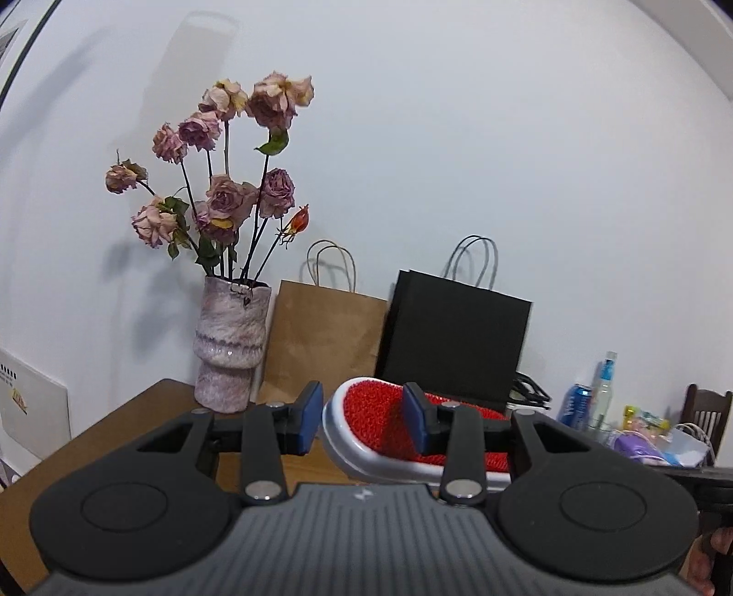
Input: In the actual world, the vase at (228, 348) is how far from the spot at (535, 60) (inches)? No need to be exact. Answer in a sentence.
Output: The direct distance between the vase at (228, 348) and the spot at (535, 60) works out to 40 inches.
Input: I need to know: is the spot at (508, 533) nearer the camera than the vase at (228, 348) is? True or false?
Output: True
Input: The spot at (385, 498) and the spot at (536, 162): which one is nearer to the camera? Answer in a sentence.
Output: For the spot at (385, 498) versus the spot at (536, 162), closer to the camera is the spot at (385, 498).
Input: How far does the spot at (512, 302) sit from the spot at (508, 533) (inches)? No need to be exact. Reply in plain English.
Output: Straight-line distance, the spot at (508, 533) to the spot at (512, 302): 24 inches.
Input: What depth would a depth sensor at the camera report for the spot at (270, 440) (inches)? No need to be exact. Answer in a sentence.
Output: The spot at (270, 440) is at a depth of 3 inches.
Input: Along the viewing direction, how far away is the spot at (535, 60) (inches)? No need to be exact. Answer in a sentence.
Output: Seen from the camera, the spot at (535, 60) lies at a depth of 26 inches.
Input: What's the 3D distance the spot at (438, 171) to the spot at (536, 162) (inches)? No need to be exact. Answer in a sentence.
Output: The direct distance between the spot at (438, 171) and the spot at (536, 162) works out to 10 inches.
